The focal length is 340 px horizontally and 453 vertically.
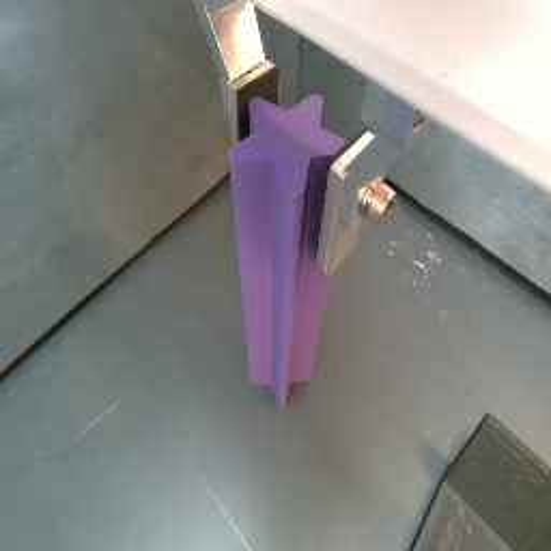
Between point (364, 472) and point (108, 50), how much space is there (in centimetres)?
29.6

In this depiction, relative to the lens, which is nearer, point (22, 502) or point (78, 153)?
point (22, 502)

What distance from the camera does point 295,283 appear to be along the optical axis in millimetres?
149

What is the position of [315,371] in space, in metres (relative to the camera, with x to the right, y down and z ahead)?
(0.033, 0.050, 0.242)

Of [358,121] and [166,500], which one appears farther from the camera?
[358,121]

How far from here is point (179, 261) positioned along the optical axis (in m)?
0.29

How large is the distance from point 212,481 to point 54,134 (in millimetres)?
216

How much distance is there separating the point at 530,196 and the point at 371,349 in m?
0.16

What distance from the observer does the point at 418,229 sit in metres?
0.30

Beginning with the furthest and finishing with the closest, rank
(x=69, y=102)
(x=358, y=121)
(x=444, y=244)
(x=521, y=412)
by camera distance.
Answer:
(x=358, y=121), (x=444, y=244), (x=69, y=102), (x=521, y=412)

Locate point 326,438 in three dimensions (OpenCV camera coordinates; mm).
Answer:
(38, 79, 221)

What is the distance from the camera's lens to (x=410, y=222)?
0.999 ft

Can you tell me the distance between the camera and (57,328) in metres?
0.26

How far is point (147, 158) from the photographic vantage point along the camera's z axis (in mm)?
283

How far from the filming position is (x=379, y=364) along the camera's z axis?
24.4cm

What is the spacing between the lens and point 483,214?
11.01 inches

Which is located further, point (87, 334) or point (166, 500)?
point (87, 334)

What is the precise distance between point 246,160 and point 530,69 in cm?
8.7

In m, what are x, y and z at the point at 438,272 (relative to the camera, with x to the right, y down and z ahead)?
(0.141, -0.003, 0.280)

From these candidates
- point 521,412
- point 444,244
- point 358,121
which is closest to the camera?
point 521,412

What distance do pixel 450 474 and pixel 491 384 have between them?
0.07 meters

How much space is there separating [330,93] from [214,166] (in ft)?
0.44

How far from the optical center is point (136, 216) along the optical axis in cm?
28.2
